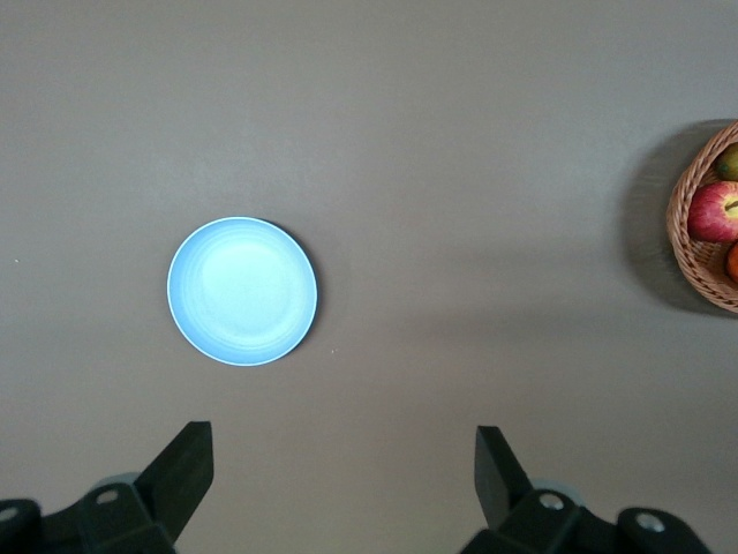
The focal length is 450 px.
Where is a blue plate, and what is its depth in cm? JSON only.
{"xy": [242, 289], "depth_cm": 60.6}
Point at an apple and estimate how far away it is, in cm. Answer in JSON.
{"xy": [713, 208], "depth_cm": 51.2}
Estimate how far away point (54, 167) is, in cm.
59.3
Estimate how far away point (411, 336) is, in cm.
61.5
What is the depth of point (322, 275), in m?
0.606
